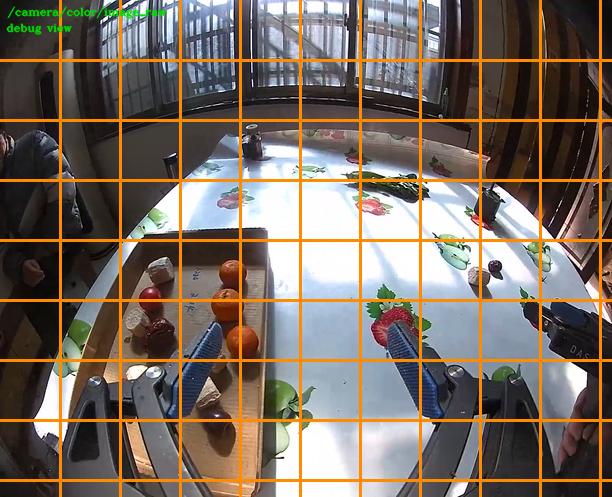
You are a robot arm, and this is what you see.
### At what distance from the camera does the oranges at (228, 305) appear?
0.226 m

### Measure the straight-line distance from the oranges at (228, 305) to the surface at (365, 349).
0.147 m

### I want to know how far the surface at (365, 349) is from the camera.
0.221 m

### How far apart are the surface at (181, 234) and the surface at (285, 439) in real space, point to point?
0.284 m

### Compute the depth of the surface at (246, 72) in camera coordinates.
1.040 m

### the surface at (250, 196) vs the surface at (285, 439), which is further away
the surface at (250, 196)

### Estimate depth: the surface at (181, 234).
0.300 m

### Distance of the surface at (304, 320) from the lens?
0.248 m

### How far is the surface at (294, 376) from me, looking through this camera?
0.200 m

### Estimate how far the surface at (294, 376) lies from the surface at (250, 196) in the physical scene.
0.351 m

